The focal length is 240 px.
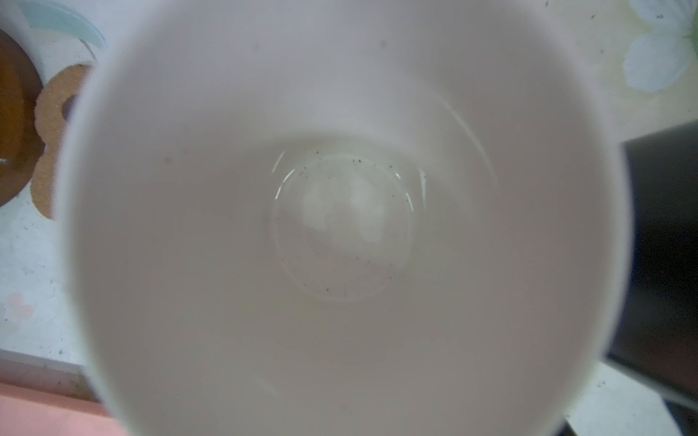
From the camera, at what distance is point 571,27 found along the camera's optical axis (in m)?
0.144

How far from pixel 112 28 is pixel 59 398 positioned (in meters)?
0.200

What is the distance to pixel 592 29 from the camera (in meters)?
0.144

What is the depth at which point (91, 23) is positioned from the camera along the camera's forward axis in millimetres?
139

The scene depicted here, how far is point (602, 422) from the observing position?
0.497 feet

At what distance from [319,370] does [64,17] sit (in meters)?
0.224

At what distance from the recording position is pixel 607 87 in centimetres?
14.5

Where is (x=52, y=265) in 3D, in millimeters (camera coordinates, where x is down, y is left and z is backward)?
(18, 171, -144)

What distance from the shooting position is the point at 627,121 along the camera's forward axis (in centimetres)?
14.6

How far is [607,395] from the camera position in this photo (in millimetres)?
151

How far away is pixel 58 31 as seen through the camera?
5.49 inches

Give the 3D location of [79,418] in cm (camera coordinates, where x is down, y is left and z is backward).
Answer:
(10.3, 15.5, -14.4)

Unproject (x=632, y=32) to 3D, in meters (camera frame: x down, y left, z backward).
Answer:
(-0.110, -0.171, -0.145)

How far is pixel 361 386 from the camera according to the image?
7.1 centimetres
